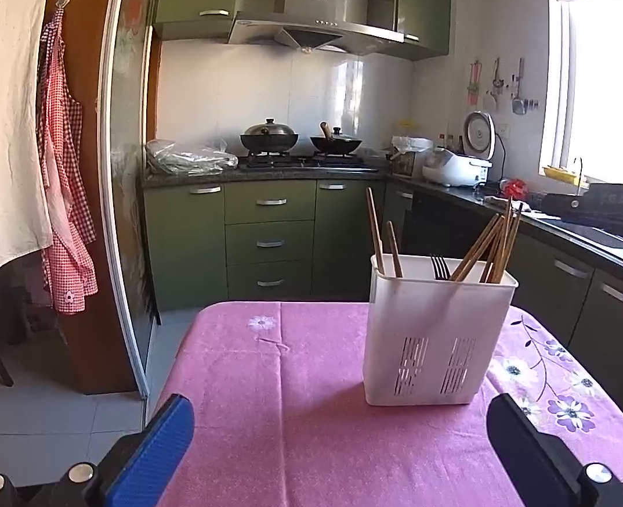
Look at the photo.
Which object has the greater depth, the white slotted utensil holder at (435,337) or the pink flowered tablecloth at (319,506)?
The white slotted utensil holder.

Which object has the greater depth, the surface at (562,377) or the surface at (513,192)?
The surface at (513,192).

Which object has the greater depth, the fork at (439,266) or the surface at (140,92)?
The surface at (140,92).

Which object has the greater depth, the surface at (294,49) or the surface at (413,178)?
The surface at (294,49).

